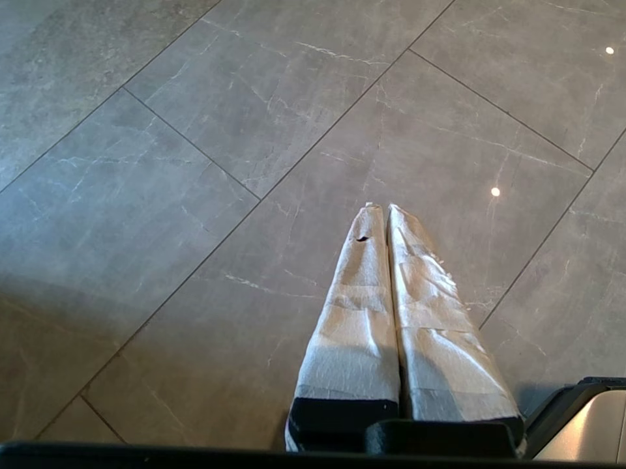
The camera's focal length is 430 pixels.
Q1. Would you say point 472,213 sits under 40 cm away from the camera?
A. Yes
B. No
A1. B

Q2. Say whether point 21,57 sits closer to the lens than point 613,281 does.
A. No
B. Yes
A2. A

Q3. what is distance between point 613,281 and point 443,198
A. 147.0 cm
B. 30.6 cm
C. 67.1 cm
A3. B

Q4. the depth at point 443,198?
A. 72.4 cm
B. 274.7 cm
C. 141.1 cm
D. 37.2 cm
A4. A

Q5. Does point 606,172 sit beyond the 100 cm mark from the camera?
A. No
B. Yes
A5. A

